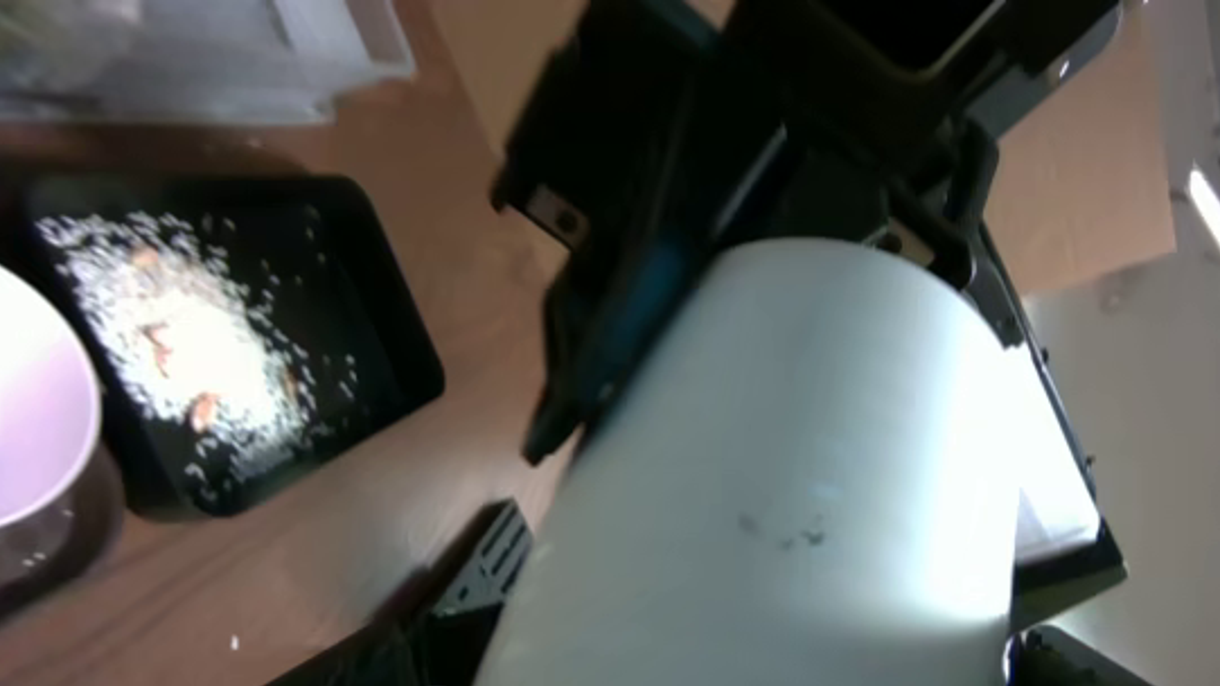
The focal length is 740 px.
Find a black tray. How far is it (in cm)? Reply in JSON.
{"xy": [226, 339], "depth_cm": 46.1}
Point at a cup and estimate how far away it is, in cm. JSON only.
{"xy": [765, 497], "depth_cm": 8.3}
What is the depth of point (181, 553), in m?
0.395
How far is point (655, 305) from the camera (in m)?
0.108
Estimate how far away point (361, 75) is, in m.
0.554
